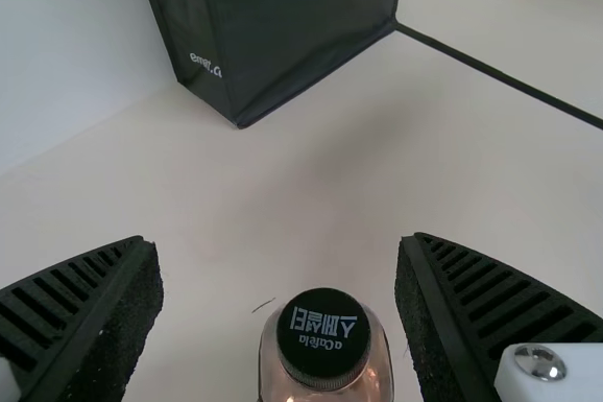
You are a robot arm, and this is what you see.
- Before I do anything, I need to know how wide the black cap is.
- 3.7 centimeters
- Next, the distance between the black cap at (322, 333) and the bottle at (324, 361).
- 1.1 centimeters
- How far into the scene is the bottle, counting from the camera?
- 15.8 centimeters
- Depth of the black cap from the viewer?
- 16.4 centimeters
